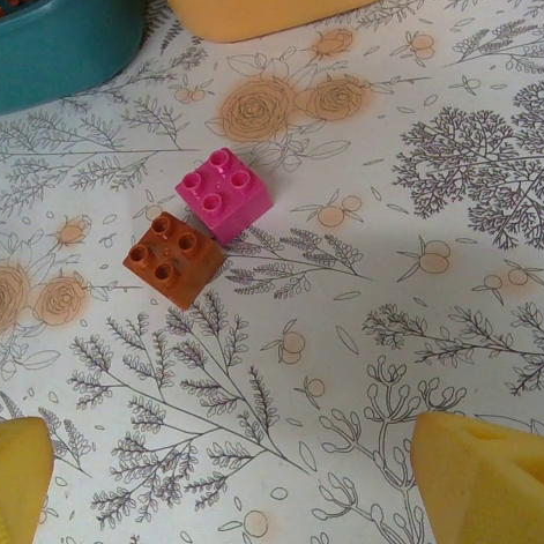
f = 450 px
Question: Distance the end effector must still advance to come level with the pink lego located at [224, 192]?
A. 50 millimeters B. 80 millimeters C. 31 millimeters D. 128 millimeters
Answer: D. 128 millimeters

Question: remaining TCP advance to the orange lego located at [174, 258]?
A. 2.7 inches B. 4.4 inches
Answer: B. 4.4 inches

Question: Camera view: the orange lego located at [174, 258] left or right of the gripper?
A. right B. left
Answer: B. left

